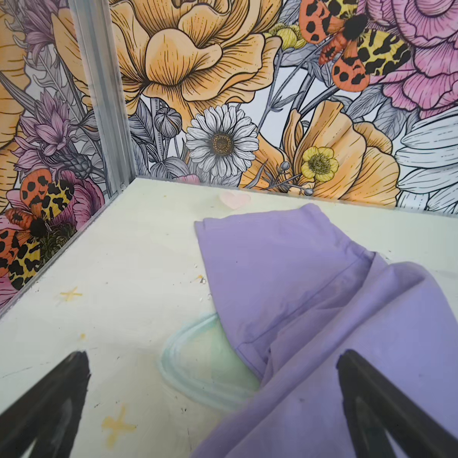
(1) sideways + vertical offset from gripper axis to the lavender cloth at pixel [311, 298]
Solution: 10.2 centimetres right, then 9.8 centimetres down
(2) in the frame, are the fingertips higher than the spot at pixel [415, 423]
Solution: yes
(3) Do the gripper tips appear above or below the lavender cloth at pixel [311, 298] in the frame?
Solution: below
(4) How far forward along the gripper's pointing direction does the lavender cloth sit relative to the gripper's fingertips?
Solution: 14.1 centimetres
